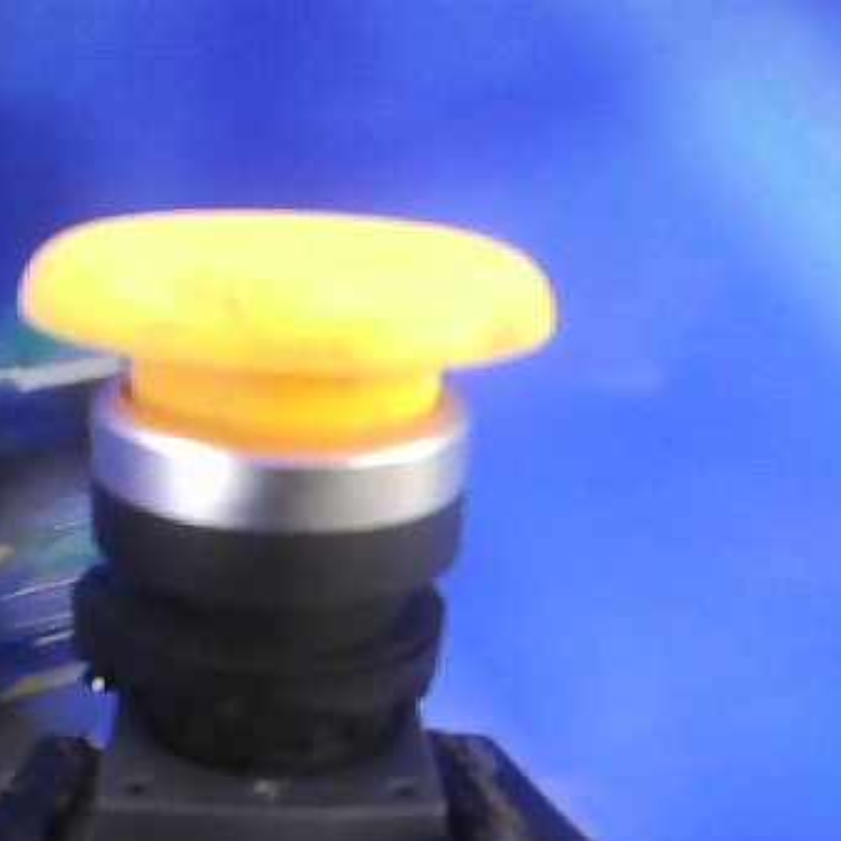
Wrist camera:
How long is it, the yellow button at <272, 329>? Estimated 4.1 centimetres.
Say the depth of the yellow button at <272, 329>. Around 9.0 centimetres.
